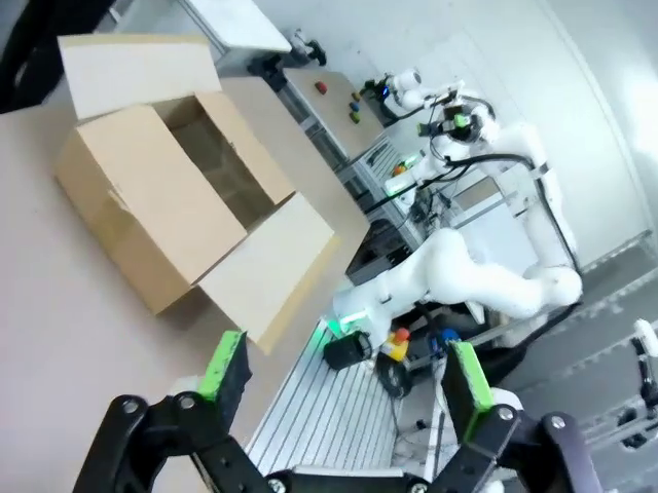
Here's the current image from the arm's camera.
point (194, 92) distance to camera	56 centimetres
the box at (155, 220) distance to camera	41 centimetres
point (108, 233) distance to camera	42 centimetres
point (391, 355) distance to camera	110 centimetres
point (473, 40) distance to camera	276 centimetres
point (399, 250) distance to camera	229 centimetres
